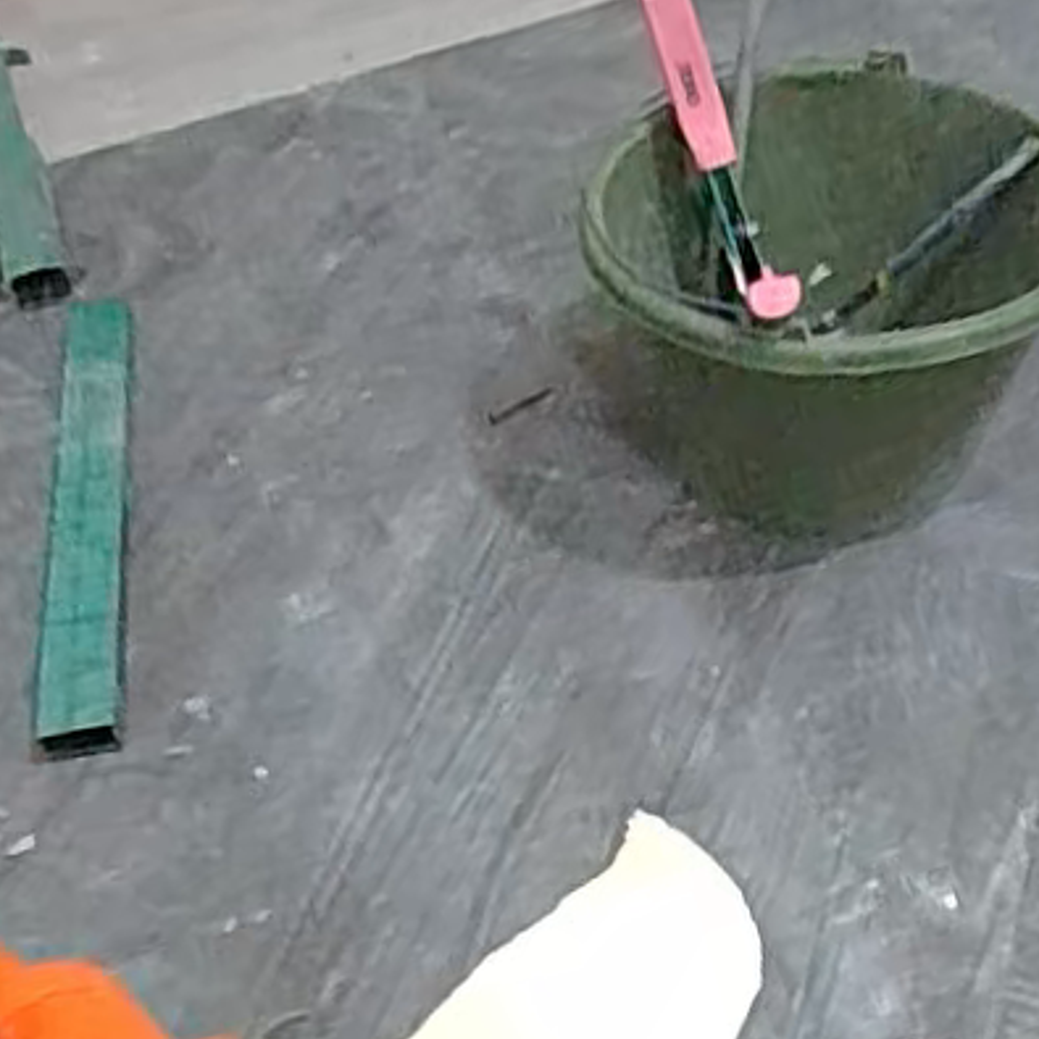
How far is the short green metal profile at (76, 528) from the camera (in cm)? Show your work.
Edges: (91, 300), (76, 752)
Physical size ~ 25.7 cm
Apparent size = sqrt((91 - 76)**2 + (752 - 300)**2) = 452 px
Focal length ~ 1570 px
Depth = focal length * physical size / apparent size = 1570 * 25.7 / 452 = 89.3 cm
